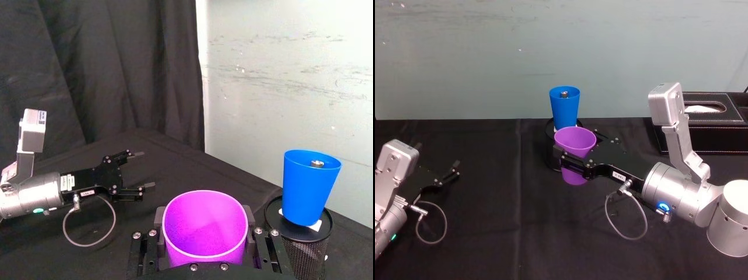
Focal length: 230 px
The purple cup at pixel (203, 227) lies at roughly 17 cm from the camera.
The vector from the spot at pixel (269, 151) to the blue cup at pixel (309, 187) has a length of 63 cm.
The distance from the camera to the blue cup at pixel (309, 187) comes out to 26 cm.
